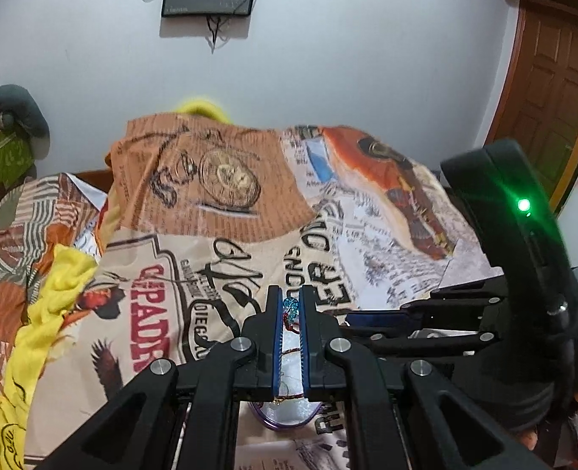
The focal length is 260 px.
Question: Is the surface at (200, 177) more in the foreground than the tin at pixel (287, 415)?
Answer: no

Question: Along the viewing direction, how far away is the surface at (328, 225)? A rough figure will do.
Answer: around 355 mm

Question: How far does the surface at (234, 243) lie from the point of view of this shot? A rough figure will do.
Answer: around 405 mm

